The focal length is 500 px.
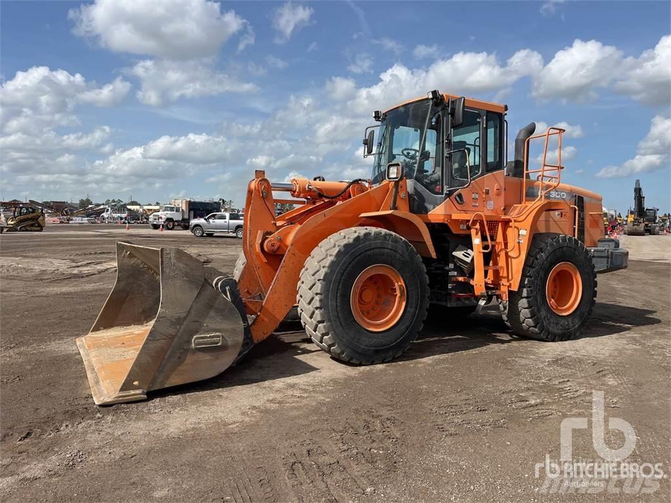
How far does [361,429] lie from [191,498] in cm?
134

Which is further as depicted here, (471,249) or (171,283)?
(471,249)

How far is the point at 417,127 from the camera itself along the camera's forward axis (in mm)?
6445

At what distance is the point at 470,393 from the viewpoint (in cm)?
446

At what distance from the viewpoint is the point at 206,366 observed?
443cm

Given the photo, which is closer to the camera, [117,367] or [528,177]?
[117,367]

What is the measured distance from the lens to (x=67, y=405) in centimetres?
403

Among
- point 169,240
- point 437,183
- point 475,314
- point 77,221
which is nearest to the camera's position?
point 437,183

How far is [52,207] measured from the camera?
7481 centimetres

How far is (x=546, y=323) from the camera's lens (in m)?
6.37

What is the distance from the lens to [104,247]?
19.2 meters

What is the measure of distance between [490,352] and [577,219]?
3083 mm

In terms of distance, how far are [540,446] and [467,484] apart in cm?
81

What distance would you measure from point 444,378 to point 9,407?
3792 millimetres

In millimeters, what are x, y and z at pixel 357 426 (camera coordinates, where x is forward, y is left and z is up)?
(3738, -165, -1319)

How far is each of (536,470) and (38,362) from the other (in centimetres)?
482

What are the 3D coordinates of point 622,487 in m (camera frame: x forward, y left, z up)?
(2.99, -1.73, -1.42)

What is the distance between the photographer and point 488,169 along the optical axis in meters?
6.62

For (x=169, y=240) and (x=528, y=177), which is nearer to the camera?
(x=528, y=177)

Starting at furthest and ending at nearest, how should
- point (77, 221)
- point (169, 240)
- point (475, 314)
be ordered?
point (77, 221) > point (169, 240) > point (475, 314)

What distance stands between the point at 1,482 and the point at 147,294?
11.1 feet

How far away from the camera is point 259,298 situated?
5.90 m

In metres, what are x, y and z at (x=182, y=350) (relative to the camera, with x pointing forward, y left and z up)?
(4.27, 1.32, -0.85)
